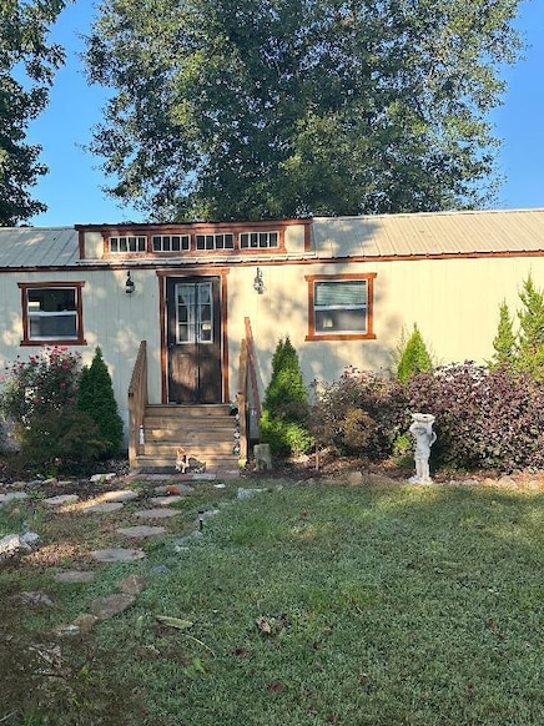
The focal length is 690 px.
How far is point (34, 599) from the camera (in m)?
3.901
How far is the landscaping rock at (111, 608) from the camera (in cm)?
397.5
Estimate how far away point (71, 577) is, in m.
4.613
